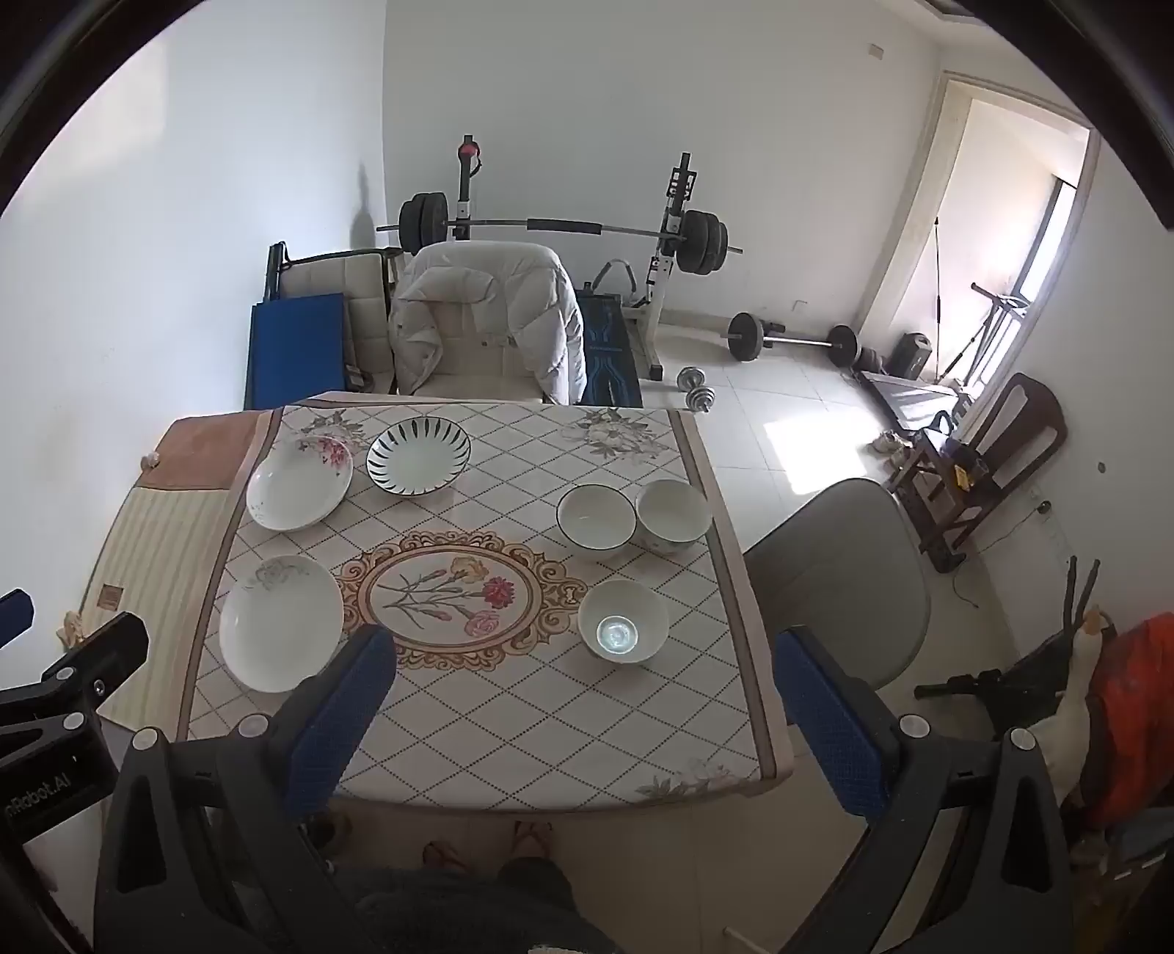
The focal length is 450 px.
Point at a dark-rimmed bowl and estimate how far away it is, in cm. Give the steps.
Pixel: (595, 516)
Endpoints: (569, 490), (624, 545)
Apparent span = sqrt((624 - 569)**2 + (545 - 490)**2) = 78 px
Actual span ~ 11.6 cm
Distance from the camera = focal length * actual span / apparent span = 450 * 11.6 / 78 = 66.9 cm
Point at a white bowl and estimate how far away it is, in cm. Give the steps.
Pixel: (673, 514)
Endpoints: (637, 496), (709, 524)
Apparent span = sqrt((709 - 637)**2 + (524 - 496)**2) = 77 px
Actual span ~ 11.7 cm
Distance from the camera = focal length * actual span / apparent span = 450 * 11.7 / 77 = 68.4 cm
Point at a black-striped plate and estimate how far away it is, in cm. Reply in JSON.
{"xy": [419, 456], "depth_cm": 75.2}
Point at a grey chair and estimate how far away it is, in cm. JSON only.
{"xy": [837, 580], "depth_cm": 69.6}
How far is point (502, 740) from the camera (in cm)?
48.4
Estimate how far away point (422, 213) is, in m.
1.593
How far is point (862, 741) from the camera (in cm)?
7.2
